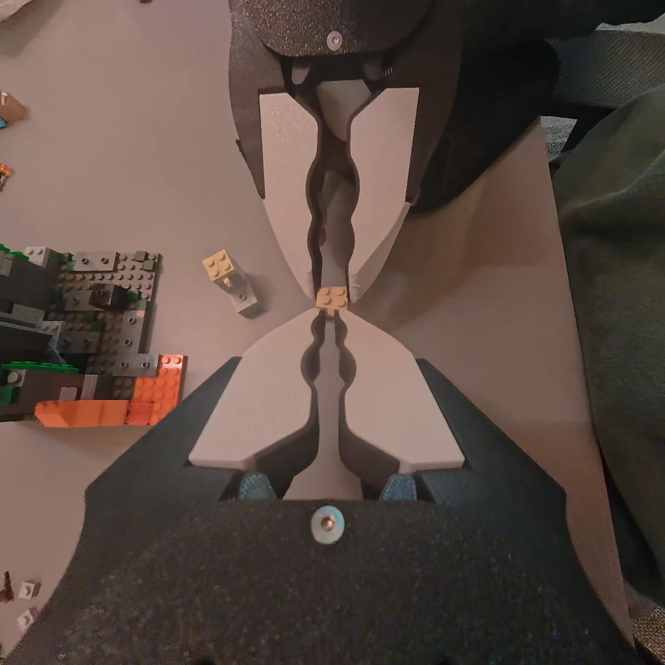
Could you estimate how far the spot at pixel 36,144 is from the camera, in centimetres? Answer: 25.7 cm
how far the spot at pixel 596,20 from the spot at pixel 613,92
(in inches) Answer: 3.9 in
